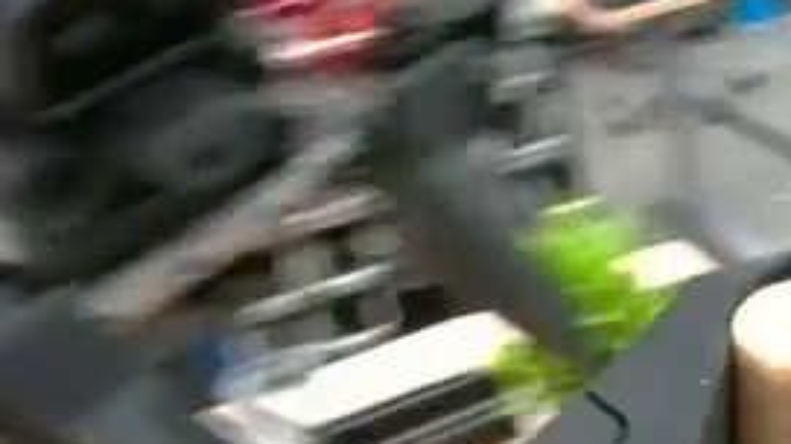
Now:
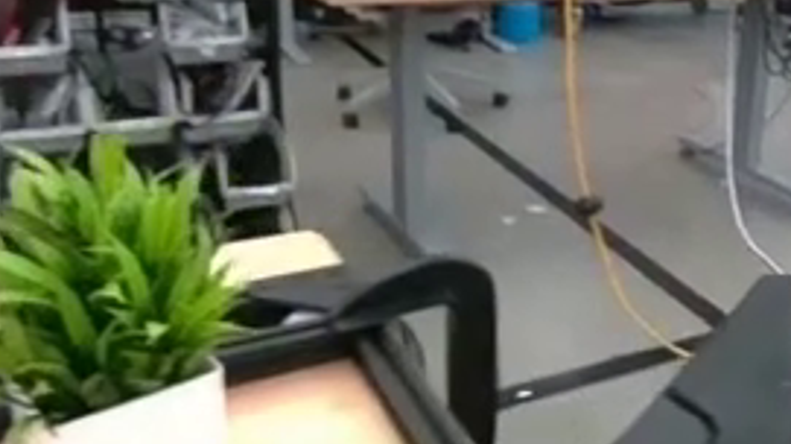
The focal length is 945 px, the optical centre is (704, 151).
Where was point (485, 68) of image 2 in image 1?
[737, 53]
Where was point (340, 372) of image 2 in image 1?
hidden
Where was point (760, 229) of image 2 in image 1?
out of view
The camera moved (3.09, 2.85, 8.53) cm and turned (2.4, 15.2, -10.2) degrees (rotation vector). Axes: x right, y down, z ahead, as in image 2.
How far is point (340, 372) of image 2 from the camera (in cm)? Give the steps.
Same point in image 1: hidden, so can't triangulate
Estimated depth: about 53.0 cm
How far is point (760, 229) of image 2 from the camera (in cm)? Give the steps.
Same point in image 1: out of view, so can't triangulate
Estimated depth: about 292.2 cm
